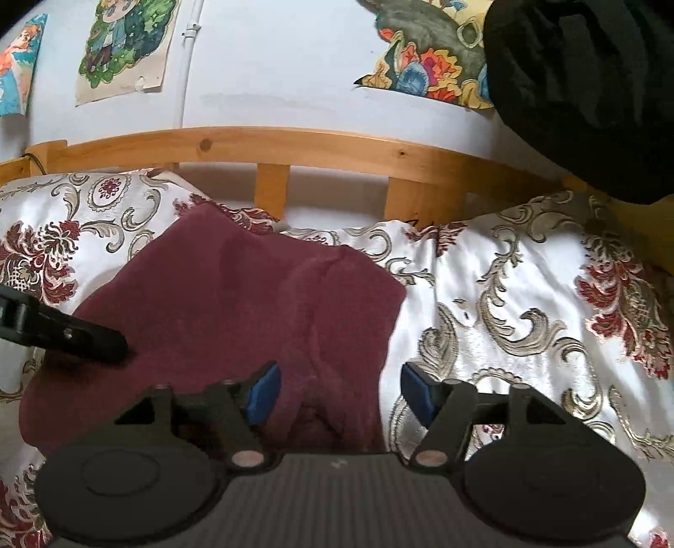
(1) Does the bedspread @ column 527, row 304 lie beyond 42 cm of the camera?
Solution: no
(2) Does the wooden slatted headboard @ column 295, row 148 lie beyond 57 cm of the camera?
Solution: no
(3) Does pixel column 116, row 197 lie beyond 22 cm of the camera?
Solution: yes
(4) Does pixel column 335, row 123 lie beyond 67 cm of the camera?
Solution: no
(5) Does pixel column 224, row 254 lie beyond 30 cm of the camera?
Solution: no
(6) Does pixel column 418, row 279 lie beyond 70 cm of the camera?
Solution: no
